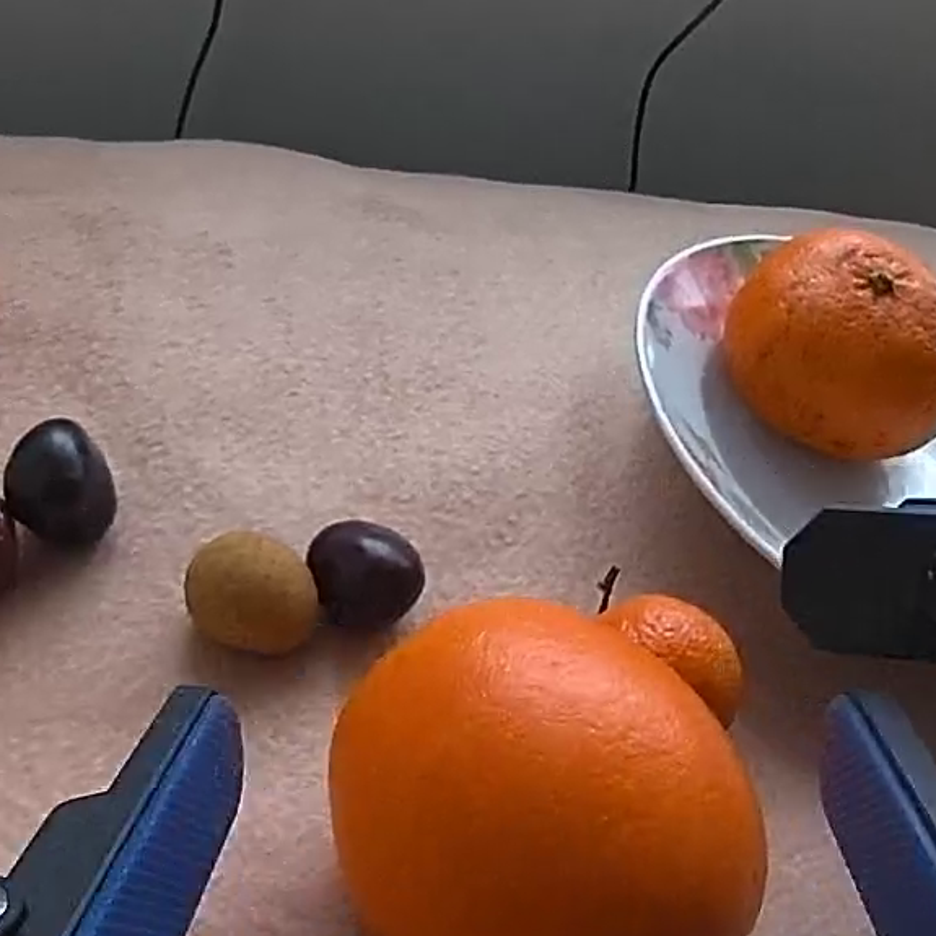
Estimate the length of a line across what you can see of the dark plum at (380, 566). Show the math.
Real size: about 2.2 cm
Endpoints: (317, 590), (416, 554)
Size in pixels = sqrt((416 - 317)^2 + (590 - 554)^2) = 105 px
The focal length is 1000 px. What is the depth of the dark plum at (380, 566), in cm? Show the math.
Distance from the camera = focal length * real size / size in pixels = 1000 * 2.2 / 105 = 21.0 cm
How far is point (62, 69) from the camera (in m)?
0.422
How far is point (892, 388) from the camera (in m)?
0.255
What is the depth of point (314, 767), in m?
0.184
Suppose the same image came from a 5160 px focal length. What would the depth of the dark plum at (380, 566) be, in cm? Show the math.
Distance from the camera = focal length * real size / size in pixels = 5160 * 2.2 / 105 = 108.1 cm
